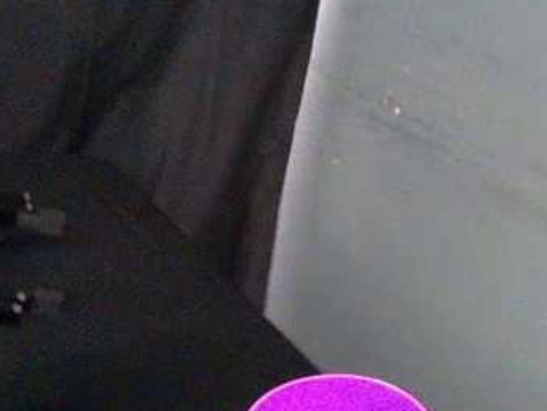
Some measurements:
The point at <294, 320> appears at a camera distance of 107.2 cm.
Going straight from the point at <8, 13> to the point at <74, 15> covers 8.0 cm.
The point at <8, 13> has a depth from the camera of 80.6 cm.
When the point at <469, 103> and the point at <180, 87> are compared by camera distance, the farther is the point at <180, 87>.
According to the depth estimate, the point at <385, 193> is 88.9 cm from the camera.
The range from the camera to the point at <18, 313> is 41.3 cm.
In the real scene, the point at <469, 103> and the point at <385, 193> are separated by 17.7 cm, point to point.
